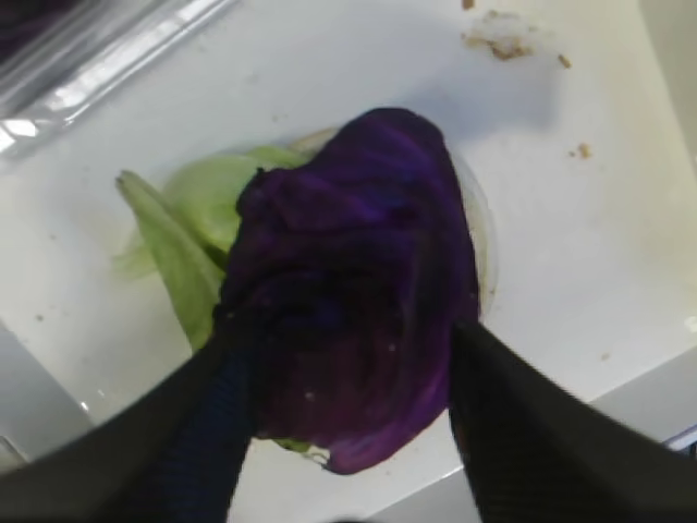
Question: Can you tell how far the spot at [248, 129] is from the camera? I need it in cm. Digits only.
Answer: 16.8

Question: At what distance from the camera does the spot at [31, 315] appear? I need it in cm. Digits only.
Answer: 18.4

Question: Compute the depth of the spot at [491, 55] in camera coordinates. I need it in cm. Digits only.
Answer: 16.8

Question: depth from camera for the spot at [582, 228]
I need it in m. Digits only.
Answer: 0.191

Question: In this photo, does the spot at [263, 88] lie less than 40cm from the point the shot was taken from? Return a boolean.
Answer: True

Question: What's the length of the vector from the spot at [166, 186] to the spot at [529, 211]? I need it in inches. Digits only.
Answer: 4.8

